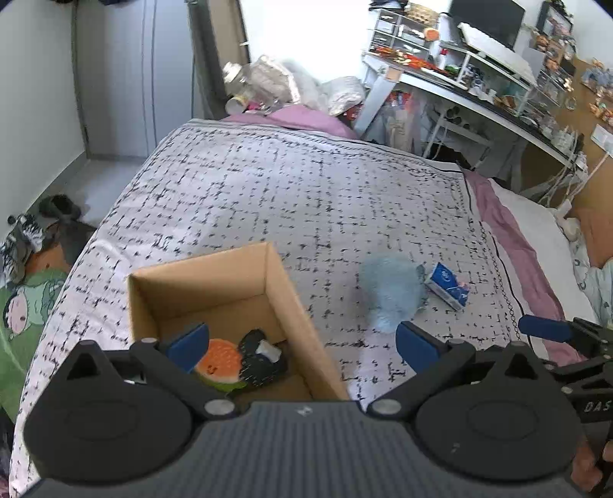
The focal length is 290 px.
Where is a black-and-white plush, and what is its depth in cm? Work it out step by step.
Location: (260, 360)
Edge pixels: (238, 343), (277, 380)
Size in the image = √((277 − 238)² + (380 − 343)²) = 54 px
Real size ≈ 5.4 cm
Depth = focal length × real size ÷ size in the image = 290 × 5.4 ÷ 54 = 29.0 cm
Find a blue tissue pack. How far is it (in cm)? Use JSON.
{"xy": [448, 285], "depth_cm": 38.3}
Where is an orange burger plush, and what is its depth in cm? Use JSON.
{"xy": [218, 364], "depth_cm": 25.7}
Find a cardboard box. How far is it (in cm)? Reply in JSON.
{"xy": [279, 283], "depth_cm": 28.8}
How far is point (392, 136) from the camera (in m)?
1.01
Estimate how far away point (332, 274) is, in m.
0.40
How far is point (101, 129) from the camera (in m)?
1.14
